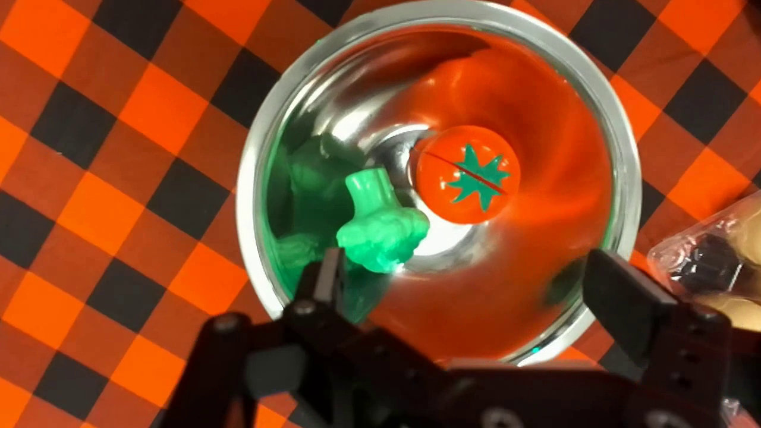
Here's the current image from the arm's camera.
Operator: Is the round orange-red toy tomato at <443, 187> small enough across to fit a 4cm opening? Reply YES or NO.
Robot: NO.
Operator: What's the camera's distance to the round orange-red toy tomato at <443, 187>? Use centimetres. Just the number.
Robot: 23.7
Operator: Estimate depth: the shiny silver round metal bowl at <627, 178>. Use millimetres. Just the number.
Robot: 201
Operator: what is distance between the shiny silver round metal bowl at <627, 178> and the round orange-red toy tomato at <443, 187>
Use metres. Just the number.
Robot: 0.087
